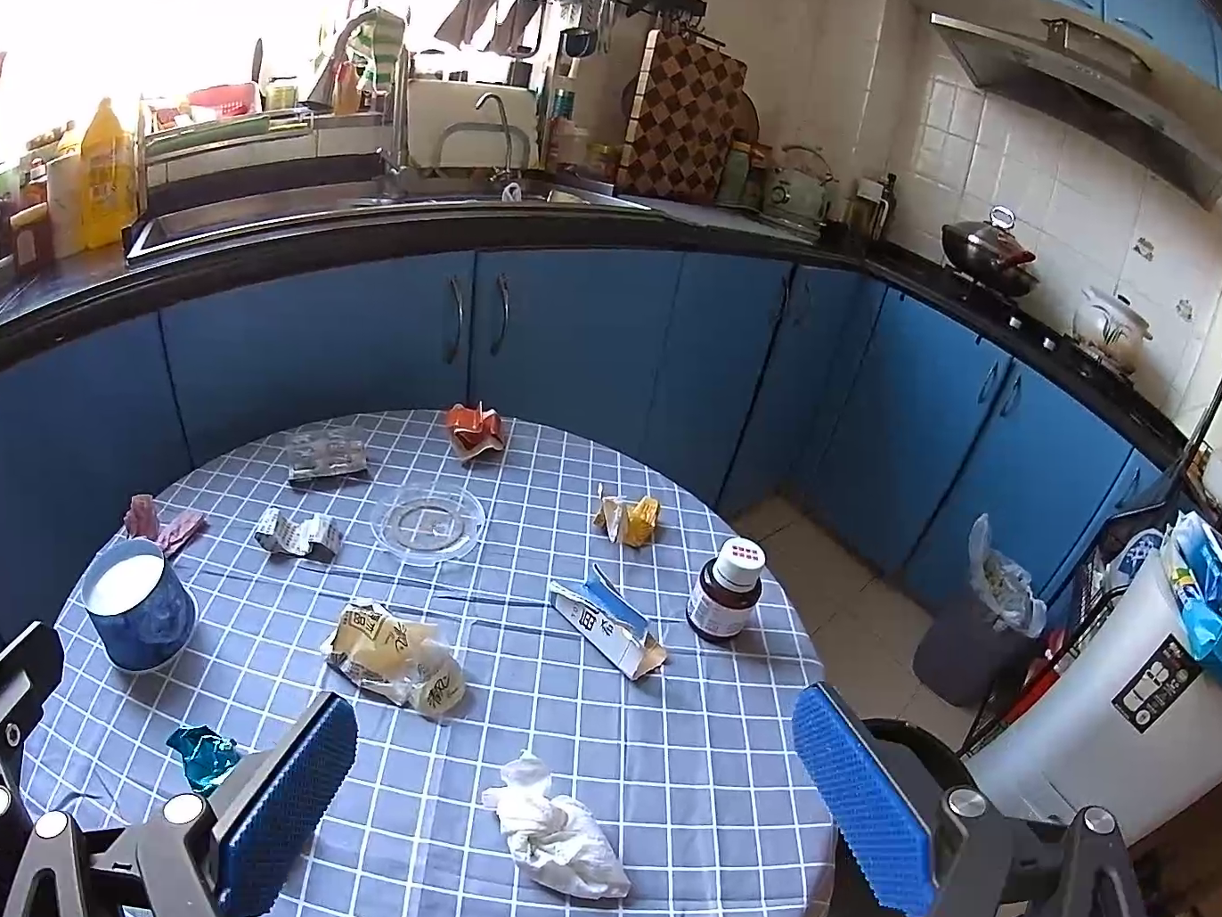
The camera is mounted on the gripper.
Prompt: If I put my fingers on the right side of the cup, from the camera's view, are they between the cup and the bottle located at x=725, y=596?
Response: yes

Prompt: If the image were flipped top-to-bottom, would the cup lie to the left or right of the bottle located at x=725, y=596?
Response: left

